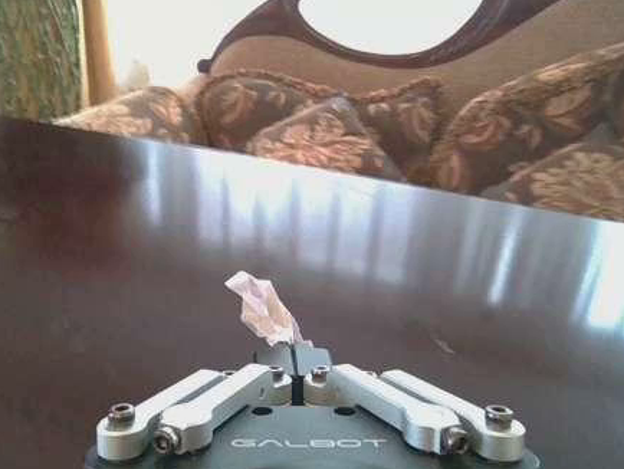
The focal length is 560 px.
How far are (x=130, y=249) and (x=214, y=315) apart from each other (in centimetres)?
10.5

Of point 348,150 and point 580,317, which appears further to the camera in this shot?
point 348,150

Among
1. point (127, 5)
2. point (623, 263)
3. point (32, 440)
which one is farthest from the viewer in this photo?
point (127, 5)

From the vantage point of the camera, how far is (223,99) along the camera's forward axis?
160.2 cm

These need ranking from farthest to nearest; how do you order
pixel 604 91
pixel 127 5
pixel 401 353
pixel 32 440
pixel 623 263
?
pixel 127 5 > pixel 604 91 > pixel 623 263 > pixel 401 353 > pixel 32 440

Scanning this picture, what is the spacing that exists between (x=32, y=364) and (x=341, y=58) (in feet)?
5.14

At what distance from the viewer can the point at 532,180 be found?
4.231 ft

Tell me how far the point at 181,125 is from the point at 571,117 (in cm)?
98.6

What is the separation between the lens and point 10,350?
29.0 centimetres

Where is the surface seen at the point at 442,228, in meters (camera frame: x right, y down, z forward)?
(0.103, -0.005, 0.460)

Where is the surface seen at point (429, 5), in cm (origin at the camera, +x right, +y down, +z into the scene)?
(33.5, -66.4, 164.6)

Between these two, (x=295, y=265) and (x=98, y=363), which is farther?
(x=295, y=265)

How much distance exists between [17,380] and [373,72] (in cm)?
153.6

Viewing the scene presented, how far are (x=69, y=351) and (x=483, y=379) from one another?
0.22 metres

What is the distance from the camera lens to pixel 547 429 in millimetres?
272

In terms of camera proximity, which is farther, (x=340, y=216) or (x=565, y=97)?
(x=565, y=97)

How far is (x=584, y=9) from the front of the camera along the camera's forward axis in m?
1.47

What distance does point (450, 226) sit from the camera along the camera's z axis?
0.46 meters

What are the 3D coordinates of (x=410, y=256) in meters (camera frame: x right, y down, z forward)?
(0.070, 0.016, 0.414)

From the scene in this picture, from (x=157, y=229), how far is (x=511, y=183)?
3.493 feet

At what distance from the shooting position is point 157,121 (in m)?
1.49

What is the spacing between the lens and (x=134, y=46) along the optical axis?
2452 mm

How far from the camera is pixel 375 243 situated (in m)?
0.43
